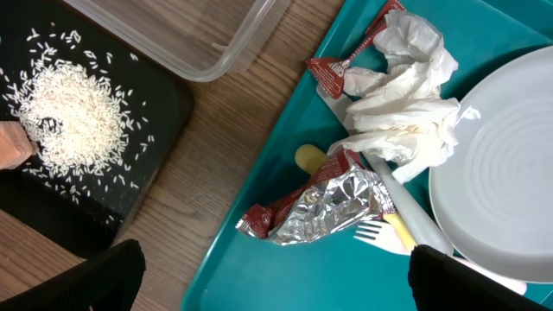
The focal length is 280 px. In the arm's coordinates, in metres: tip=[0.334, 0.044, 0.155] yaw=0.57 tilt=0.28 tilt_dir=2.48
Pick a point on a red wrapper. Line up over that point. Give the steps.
Red wrapper: at (262, 219)
Spot straight below the gripper: (294, 161)
Gap right in the image ≈ -0.023 m
Gap up in the image ≈ -0.041 m
Image right, in the arm's axes = (cos(yaw), sin(yaw)) = (cos(0.57), sin(0.57)) = (0.842, 0.540)
Image up, in the arm's axes = (-sin(yaw), cos(yaw)) = (-0.540, 0.842)
Move = gap right * image right + gap up * image up = -0.023 * (0.842, 0.540) + (-0.041) * (-0.540, 0.842) = (0.003, -0.047) m
New position = tip + move = (0.334, 0.044) + (0.003, -0.047) = (0.337, -0.003) m
Distance to move = sqrt(0.003^2 + (-0.047)^2) = 0.047 m
Lined up already (within 0.02 m)? 0.047 >= 0.02, so no
